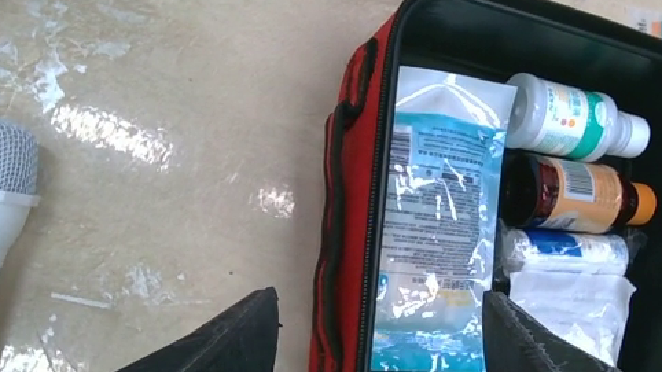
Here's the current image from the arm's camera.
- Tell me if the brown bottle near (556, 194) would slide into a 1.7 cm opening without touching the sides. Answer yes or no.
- no
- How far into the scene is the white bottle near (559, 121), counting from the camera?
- ~31.5 cm
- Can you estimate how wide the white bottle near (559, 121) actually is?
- ~4.0 cm
